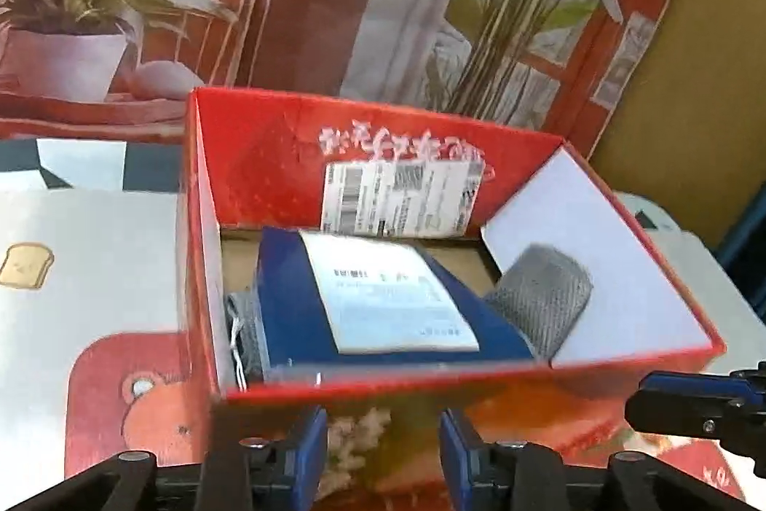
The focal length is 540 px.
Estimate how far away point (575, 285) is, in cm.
36.6
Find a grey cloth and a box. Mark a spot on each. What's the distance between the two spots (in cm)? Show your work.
Grey cloth: at (545, 289), depth ≈ 36.7 cm
Box: at (258, 151), depth ≈ 35.5 cm
Gap across the image ≈ 22.1 cm
Depth gap = 36.7 - 35.5 = 1.2 cm
Total distance = sqrt(gap across the image^2 + depth gap^2) = sqrt(22.1^2 + 1.2^2) = 22.1 cm
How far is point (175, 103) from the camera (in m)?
0.563
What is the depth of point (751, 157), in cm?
69.2
